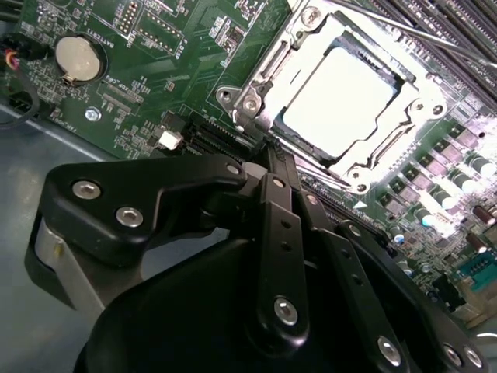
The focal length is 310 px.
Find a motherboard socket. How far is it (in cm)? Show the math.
Pixel: (342, 97)
Endpoints: (290, 148), (388, 36)
Size in pixels = sqrt((388 - 290)^2 + (148 - 36)^2) = 149 px
Actual size ≈ 7.0 cm
Distance = focal length * actual size / size in pixels = 310 * 7.0 / 149 = 14.6 cm
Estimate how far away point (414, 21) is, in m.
0.138
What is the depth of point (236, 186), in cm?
11.3
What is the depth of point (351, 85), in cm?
14.6
